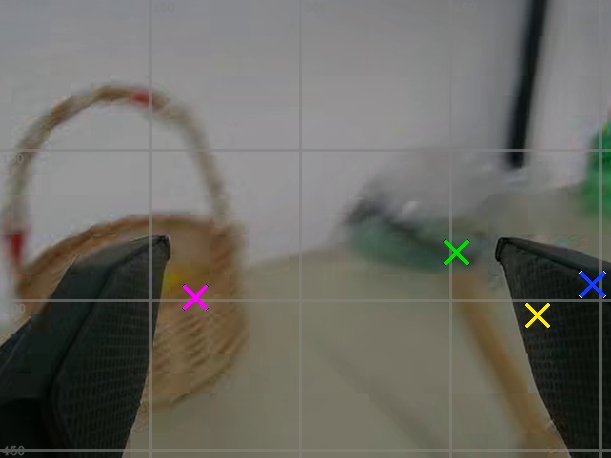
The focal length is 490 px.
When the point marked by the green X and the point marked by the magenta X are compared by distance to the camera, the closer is the point marked by the magenta X.
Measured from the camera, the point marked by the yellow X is 9.0 cm away.
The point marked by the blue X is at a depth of 7.4 cm.
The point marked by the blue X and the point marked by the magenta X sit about 36.5 cm from each other.
